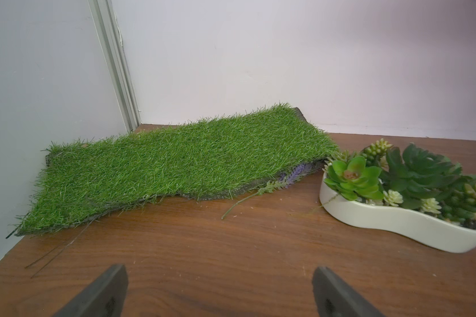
Prompt: Looking at the image, how far left or right of the fingertips is the white succulent planter?
(A) 9.6 in to the left (B) 9.6 in to the right
Response: (B)

Prompt: what's the forward distance to the white succulent planter from the fingertips along the gripper's axis
(A) 3.4 in (B) 1.4 in (C) 2.2 in
Response: (A)

